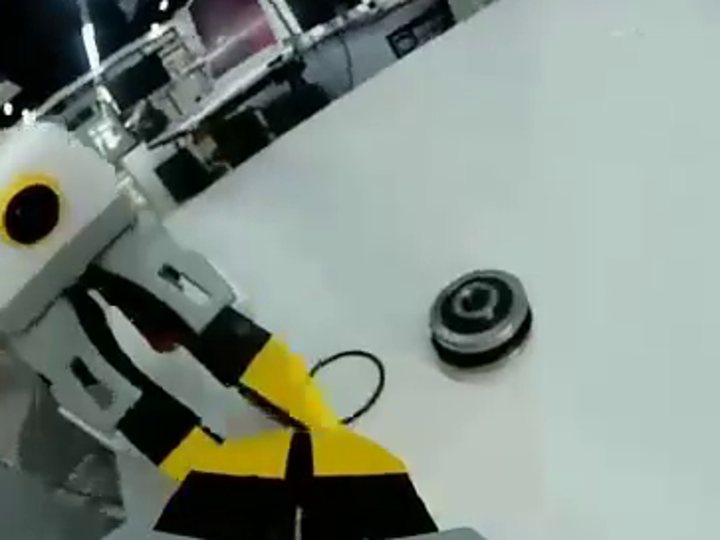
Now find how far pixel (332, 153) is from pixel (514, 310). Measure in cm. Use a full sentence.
The distance from pixel (514, 310) to pixel (332, 153) is 44.3 cm.
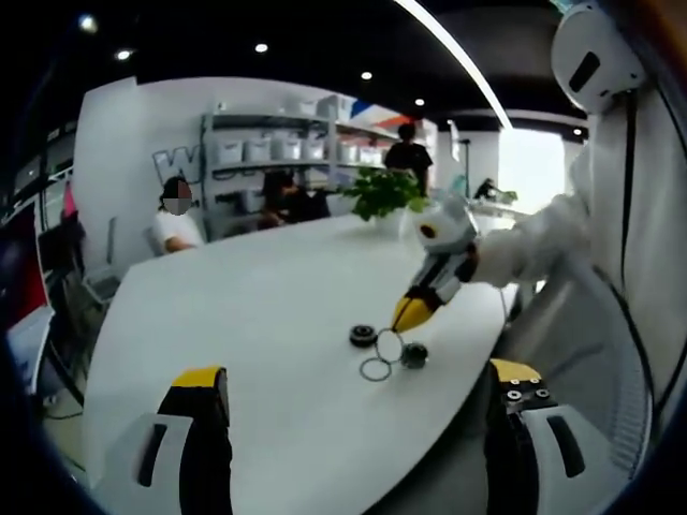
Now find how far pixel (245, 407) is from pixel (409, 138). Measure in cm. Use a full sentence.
The distance from pixel (409, 138) to pixel (245, 407) is 276.5 cm.
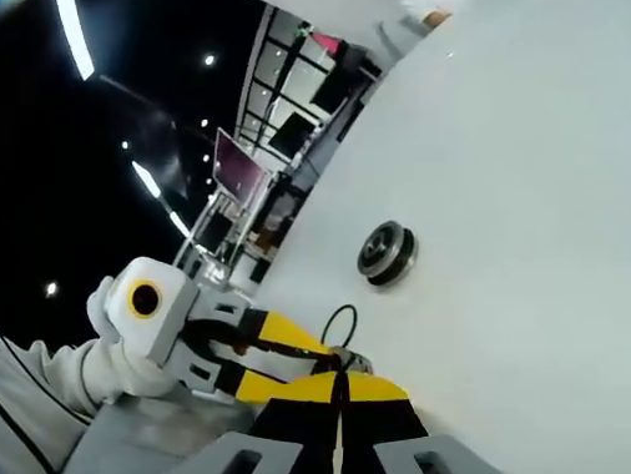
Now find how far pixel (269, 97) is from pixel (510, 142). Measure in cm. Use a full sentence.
The distance from pixel (510, 142) to pixel (269, 97) is 448.9 cm.
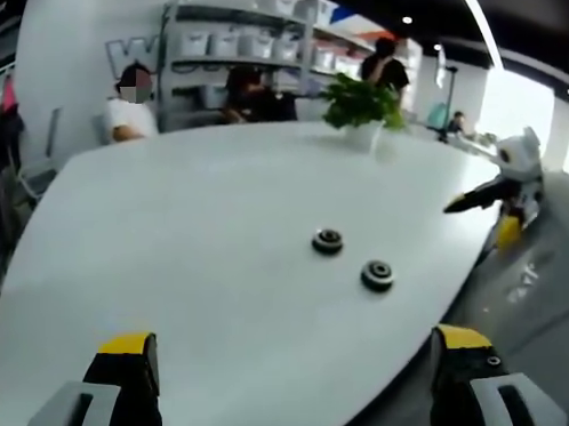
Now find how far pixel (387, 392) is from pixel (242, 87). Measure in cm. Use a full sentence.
The distance from pixel (242, 87) to pixel (387, 392) is 170.6 cm.
